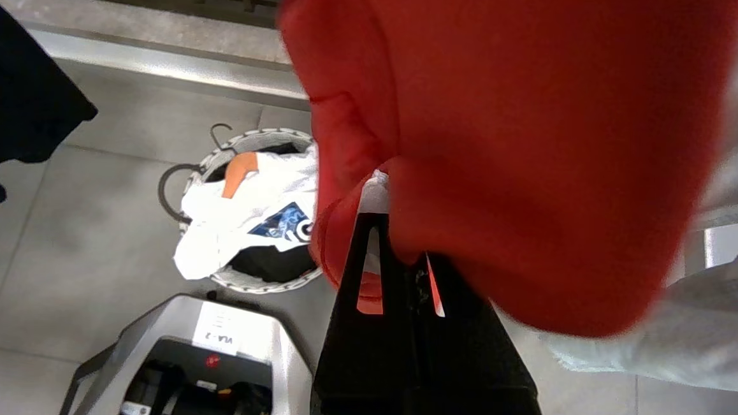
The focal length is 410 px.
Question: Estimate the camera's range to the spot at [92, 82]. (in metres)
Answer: 1.130 metres

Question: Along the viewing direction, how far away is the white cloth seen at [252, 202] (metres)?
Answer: 0.819 metres

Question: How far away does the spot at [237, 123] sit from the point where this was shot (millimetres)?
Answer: 1134 millimetres

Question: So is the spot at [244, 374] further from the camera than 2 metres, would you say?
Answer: no

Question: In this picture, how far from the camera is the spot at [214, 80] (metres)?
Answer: 1.116 metres

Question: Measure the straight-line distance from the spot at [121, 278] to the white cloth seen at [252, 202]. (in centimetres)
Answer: 54.1 centimetres

